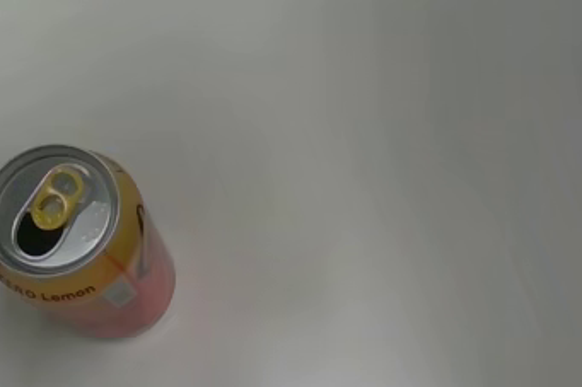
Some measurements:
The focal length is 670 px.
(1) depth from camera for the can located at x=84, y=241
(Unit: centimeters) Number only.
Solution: 25.1
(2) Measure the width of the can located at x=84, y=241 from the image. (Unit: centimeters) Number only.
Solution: 6.1
